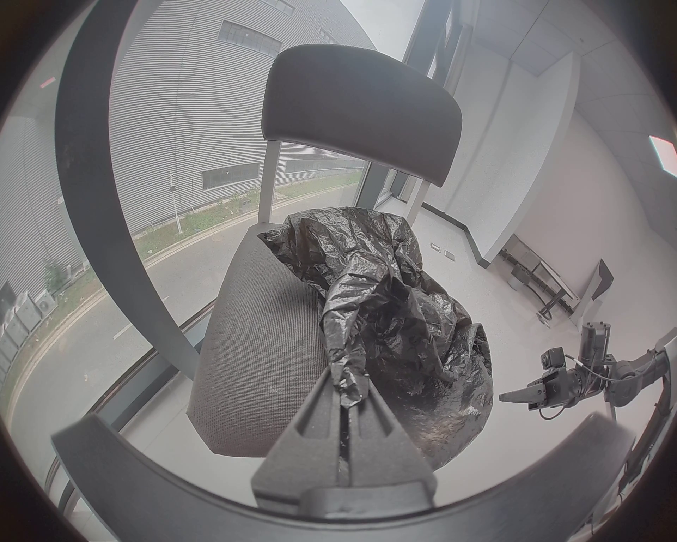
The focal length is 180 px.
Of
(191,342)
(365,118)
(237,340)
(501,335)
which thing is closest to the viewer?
(237,340)

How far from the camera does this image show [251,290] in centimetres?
23.2

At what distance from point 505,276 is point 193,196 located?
260.8 cm

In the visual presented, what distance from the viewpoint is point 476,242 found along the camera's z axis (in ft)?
6.04

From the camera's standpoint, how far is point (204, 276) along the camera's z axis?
0.51m

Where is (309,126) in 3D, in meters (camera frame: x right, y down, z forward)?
(-0.052, -0.247, 0.262)

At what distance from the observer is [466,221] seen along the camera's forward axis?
2270 millimetres

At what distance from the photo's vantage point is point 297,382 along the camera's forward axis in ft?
0.54

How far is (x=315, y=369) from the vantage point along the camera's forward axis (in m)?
0.18

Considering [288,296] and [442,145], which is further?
[442,145]

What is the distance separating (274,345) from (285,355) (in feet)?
0.06

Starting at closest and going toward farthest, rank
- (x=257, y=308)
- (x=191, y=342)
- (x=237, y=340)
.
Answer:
(x=237, y=340) → (x=257, y=308) → (x=191, y=342)

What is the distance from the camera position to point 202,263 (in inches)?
18.95

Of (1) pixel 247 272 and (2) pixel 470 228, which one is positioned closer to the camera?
(1) pixel 247 272

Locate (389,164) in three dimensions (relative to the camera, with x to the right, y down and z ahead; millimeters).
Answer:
(103, -217, 334)

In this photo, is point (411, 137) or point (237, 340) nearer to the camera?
point (237, 340)

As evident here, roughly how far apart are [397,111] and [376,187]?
100.3 centimetres

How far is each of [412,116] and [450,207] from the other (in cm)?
257.9

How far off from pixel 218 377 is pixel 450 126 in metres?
0.54

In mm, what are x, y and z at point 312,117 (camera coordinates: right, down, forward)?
(-45, -260, 253)

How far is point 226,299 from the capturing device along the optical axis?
0.691ft

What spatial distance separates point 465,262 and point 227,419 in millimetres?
1987

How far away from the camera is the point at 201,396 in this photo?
0.12 m
